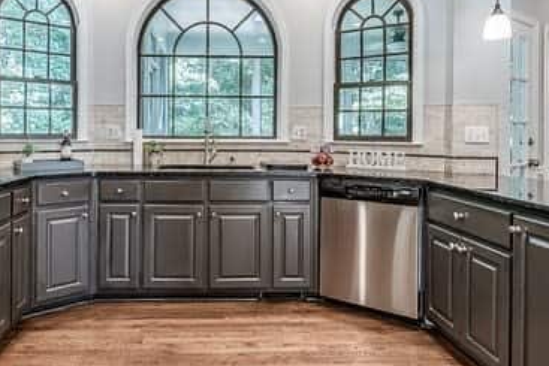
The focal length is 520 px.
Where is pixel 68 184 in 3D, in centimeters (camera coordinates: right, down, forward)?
(-139, 1, 339)

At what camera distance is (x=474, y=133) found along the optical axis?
387 cm

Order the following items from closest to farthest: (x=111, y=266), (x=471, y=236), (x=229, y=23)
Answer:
1. (x=471, y=236)
2. (x=111, y=266)
3. (x=229, y=23)

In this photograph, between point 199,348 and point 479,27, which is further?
point 479,27

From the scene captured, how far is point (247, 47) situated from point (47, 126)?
5.85ft

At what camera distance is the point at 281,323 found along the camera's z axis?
3.44m

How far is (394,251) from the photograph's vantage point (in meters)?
3.51

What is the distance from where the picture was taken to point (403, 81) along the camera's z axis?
13.5 feet

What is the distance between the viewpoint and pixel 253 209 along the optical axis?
376 cm

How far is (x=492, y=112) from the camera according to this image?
386 cm

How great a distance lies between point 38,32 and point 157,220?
179cm

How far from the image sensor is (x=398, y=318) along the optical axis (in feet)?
11.7

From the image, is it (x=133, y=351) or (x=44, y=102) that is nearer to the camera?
(x=133, y=351)

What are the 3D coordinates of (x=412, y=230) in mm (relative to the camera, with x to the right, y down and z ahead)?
(849, 288, 3426)

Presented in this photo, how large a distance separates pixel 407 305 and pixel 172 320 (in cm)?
149

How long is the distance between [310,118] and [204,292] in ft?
5.46

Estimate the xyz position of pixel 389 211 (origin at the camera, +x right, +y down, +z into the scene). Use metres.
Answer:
(0.73, 0.17, 3.49)

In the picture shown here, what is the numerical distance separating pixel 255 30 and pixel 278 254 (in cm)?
191

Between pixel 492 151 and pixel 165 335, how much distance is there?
2.57 meters

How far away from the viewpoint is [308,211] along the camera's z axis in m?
3.82

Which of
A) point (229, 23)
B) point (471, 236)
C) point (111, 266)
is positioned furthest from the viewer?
point (229, 23)

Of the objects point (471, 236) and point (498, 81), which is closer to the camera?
point (471, 236)

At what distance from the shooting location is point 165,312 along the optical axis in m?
3.54
